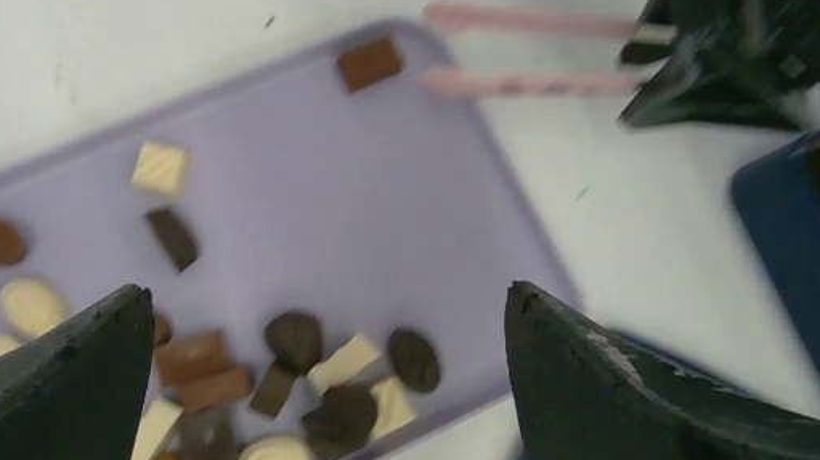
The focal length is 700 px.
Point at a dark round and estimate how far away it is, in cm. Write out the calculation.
Position in the image: (294, 329)
Opposite edges: (293, 311), (293, 371)
Size in pixels = 371 - 311 = 60 px
Actual size ~ 3.0 cm
Distance from the camera = focal length * actual size / size in pixels = 700 * 3.0 / 60 = 35.0 cm
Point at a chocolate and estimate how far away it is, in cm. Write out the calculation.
Position in the image: (413, 356)
Opposite edges: (403, 328), (425, 394)
Size in pixels = sqrt((425 - 403)**2 + (394 - 328)**2) = 70 px
Actual size ~ 3.5 cm
Distance from the camera = focal length * actual size / size in pixels = 700 * 3.5 / 70 = 35.0 cm
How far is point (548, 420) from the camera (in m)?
0.117
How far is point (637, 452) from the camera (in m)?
0.084
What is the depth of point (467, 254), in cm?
38.3
